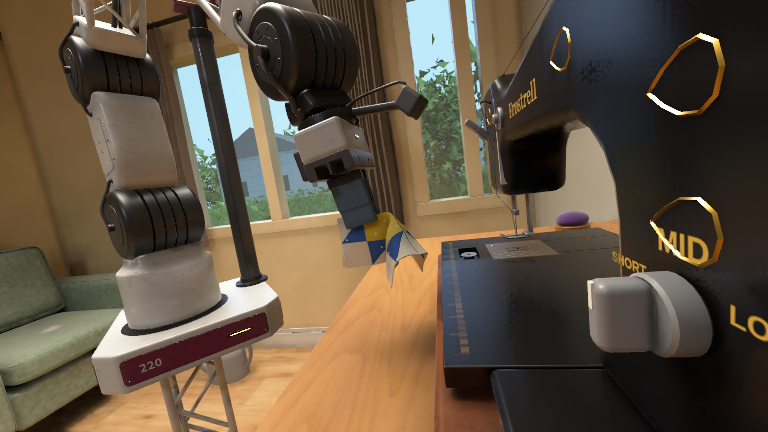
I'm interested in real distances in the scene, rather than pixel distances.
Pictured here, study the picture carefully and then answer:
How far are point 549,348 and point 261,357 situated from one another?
6.320 feet

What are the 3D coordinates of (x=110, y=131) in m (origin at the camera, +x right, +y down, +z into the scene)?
(-0.564, -0.174, 0.603)

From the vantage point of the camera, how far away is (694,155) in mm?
76

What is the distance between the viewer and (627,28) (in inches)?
3.77

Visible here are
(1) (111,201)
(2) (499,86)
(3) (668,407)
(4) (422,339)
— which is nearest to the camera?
(3) (668,407)

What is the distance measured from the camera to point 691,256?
80mm

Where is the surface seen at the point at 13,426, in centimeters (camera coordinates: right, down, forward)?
(-146.5, 83.3, 115.6)

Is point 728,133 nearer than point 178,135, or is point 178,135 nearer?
point 728,133

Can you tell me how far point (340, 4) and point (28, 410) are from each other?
7.215 feet

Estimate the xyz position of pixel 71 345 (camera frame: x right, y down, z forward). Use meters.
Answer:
(-1.436, 0.595, 1.343)

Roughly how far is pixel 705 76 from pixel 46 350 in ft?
6.764

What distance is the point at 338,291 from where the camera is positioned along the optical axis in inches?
66.62

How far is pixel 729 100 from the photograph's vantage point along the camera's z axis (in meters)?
0.066

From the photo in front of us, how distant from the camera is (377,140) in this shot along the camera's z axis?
141.7cm

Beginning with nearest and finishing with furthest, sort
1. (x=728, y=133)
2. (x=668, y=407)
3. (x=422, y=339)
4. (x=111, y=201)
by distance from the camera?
(x=728, y=133) < (x=668, y=407) < (x=422, y=339) < (x=111, y=201)

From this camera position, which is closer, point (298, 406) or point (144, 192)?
point (298, 406)

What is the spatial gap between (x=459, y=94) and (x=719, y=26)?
4.830 feet

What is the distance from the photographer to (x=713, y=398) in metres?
0.079

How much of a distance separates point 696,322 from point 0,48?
3.256 m

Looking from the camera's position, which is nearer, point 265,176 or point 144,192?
point 144,192

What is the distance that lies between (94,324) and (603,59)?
2.160 metres

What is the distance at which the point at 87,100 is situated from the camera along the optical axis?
61.5 cm

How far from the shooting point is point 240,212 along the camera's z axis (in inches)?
32.66
